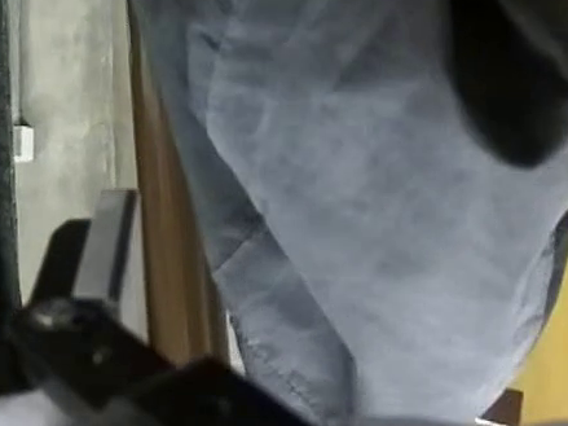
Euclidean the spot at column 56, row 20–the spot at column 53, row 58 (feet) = 0.4
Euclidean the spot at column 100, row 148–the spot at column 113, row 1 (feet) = 1.3
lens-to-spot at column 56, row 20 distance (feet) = 7.7
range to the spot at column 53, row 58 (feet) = 7.7
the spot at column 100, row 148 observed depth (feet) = 7.5
